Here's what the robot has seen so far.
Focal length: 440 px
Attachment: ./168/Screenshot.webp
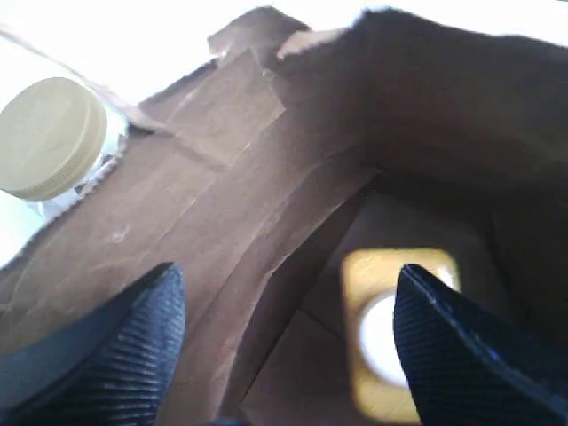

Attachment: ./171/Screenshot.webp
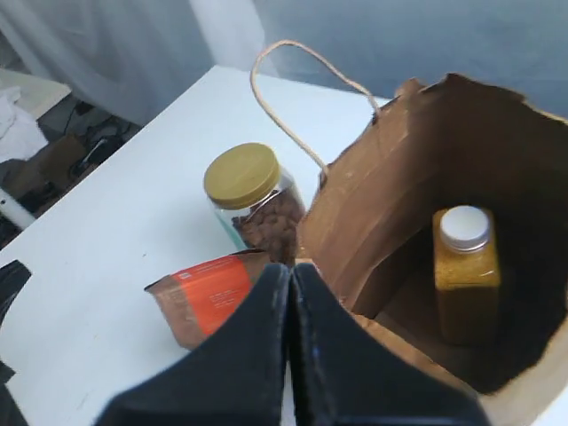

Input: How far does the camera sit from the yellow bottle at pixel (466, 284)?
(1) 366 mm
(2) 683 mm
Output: 1
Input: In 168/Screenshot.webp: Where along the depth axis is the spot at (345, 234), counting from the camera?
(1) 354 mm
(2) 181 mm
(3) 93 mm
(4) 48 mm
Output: 1
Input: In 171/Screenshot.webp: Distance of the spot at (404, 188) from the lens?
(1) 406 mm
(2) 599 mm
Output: 1
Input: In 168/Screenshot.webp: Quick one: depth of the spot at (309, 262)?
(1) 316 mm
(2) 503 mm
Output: 1
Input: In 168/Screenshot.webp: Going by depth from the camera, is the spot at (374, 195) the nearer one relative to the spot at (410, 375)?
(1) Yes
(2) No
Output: 2
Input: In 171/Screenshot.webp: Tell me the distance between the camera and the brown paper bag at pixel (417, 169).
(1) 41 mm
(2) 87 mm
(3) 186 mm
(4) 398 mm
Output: 4
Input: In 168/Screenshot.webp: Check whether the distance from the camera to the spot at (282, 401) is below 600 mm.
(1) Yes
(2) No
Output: 1
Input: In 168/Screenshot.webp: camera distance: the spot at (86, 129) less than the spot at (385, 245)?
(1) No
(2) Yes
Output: 2
